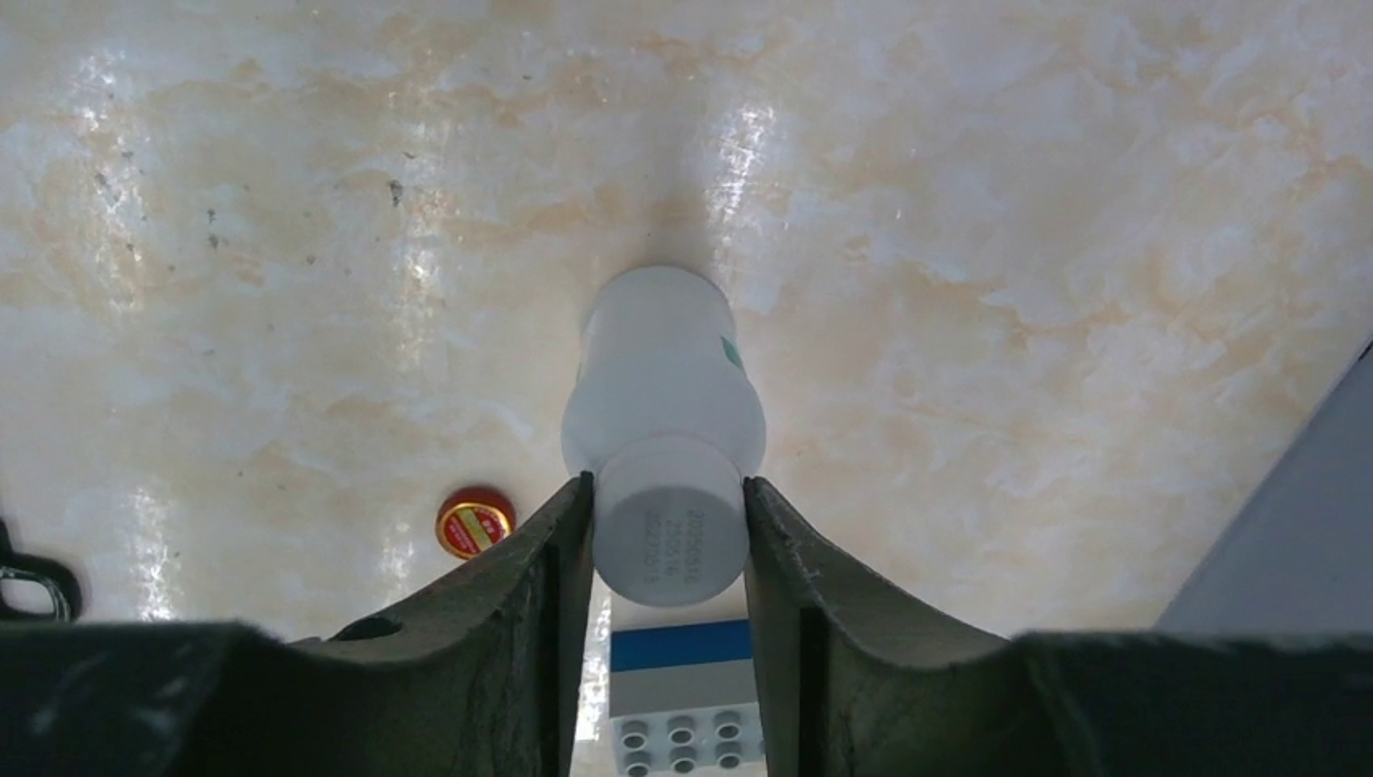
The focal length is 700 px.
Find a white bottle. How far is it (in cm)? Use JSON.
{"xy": [664, 429], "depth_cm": 13.4}
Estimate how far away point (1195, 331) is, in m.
0.228
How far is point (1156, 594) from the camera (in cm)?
28.4
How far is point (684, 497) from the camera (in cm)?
12.1
